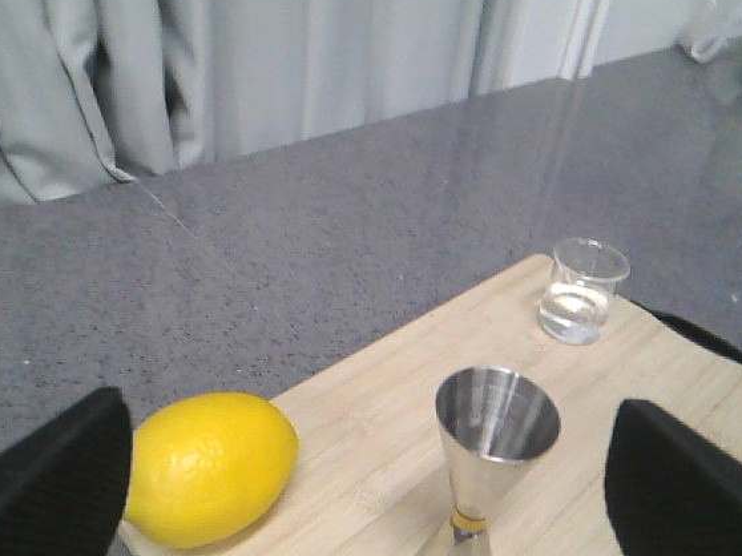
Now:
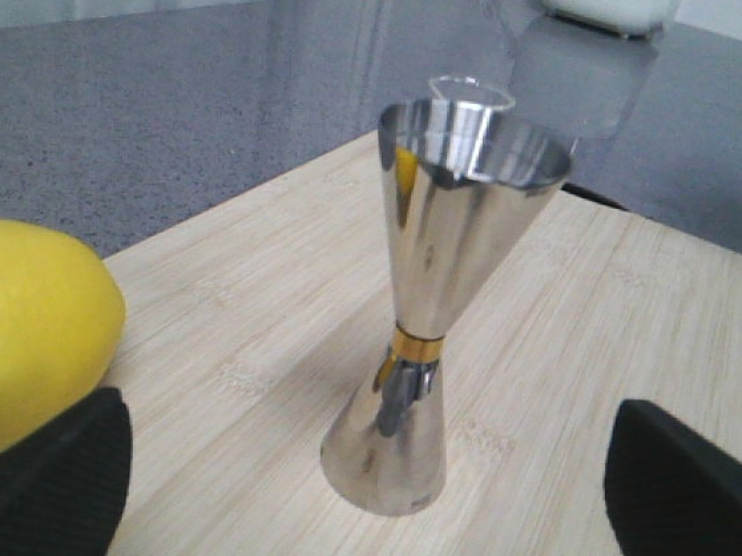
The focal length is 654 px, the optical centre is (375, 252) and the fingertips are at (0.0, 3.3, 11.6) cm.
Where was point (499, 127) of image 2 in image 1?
[516, 405]
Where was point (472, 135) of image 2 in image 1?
[497, 414]
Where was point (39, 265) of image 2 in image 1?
[245, 432]
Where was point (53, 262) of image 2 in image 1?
[258, 430]
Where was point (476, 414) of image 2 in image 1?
[532, 555]
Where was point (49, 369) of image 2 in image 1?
[249, 493]
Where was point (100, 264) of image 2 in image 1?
[284, 418]
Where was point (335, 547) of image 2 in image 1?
out of view
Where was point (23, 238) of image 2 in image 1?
[237, 412]
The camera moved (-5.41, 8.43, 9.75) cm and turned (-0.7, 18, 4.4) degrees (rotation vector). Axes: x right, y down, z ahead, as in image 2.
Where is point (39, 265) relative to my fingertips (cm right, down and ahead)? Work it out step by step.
In image 1: (245, 432)
Lens distortion: small
With the camera's turn undone = (245, 432) rotated by (0.7, -18, -4.4) degrees = (27, 463)
Disparity in y = 463 - 265 = 198 px
Pixels from centre = 463 - 252 = 211 px
Depth = (focal length × move down - pixels from centre × move ahead) / disparity = (654 × 8.43 - 211 × 9.75) / 198 = (5513.22 - 2057.25) / 198 = 3455.97 / 198 = 17.5 cm
Right of the camera = (x - centre x) × depth / focal length = (39 - 375) × 17.5 / 654 = -9.0 cm
Down from the camera = (y - centre y) × depth / focal length = (265 - 252) × 17.5 / 654 = 0.3 cm
From the fingertips = (right, down, depth) - fingertips = (-9.0, 0.3, 17.5) - (0.0, 3.3, 11.6) = (-9.0, -3.0, 5.9) cm
If I closed now, would that point be between the fingertips? no
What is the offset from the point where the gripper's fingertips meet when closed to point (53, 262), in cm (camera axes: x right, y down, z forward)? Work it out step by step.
In image 1: (258, 430)
Lens distortion: small
With the camera's turn undone = (258, 430) rotated by (0.7, -18, -4.4) degrees = (43, 459)
Disparity in y = 459 - 262 = 197 px
Pixels from centre = 459 - 252 = 207 px
Depth = (focal length × move down - pixels from centre × move ahead) / disparity = (654 × 8.43 - 207 × 9.75) / 197 = (5513.22 - 2018.25) / 197 = 3494.97 / 197 = 17.7 cm
Right of the camera = (x - centre x) × depth / focal length = (53 - 375) × 17.7 / 654 = -8.7 cm
Down from the camera = (y - centre y) × depth / focal length = (262 - 252) × 17.7 / 654 = 0.3 cm
From the fingertips = (right, down, depth) - fingertips = (-8.7, 0.3, 17.7) - (0.0, 3.3, 11.6) = (-8.7, -3.0, 6.1) cm
If I closed now, would that point be between the fingertips? no
